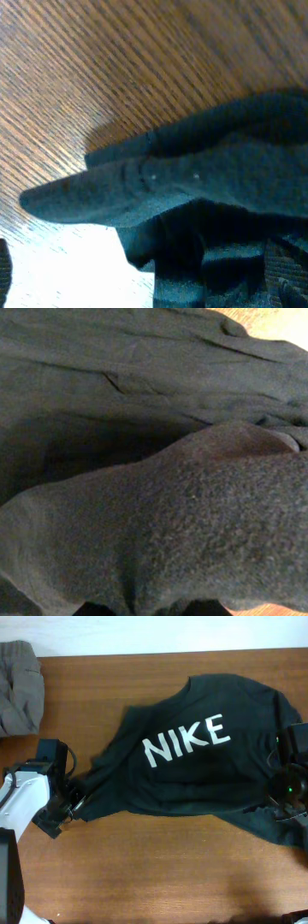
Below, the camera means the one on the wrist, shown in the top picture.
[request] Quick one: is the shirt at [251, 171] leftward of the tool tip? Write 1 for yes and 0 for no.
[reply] 0
